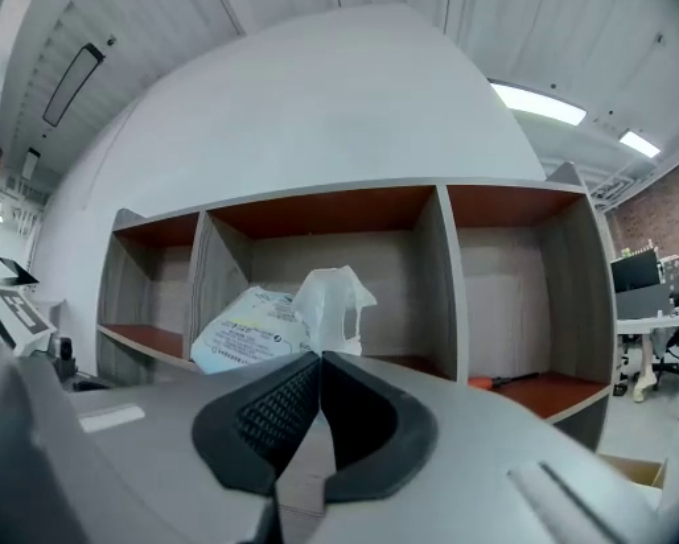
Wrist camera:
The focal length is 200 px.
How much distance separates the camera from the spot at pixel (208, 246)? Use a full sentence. The spot at pixel (208, 246) lies at roughly 0.243 m from the camera.
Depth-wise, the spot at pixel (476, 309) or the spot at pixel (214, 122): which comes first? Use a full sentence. Of the spot at pixel (476, 309) and the spot at pixel (214, 122), the one in front from the camera's view is the spot at pixel (476, 309).
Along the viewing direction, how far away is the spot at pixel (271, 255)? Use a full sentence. The image puts the spot at pixel (271, 255) at a depth of 0.349 m.
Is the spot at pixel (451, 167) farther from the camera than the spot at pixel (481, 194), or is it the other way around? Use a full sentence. Of the spot at pixel (451, 167) and the spot at pixel (481, 194), the one with the larger depth is the spot at pixel (451, 167).
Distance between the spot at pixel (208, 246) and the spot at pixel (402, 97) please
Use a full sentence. distance from the spot at pixel (208, 246) to the spot at pixel (402, 97) is roughly 0.553 m
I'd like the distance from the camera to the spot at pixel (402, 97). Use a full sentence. The range from the camera to the spot at pixel (402, 97) is 0.389 m.
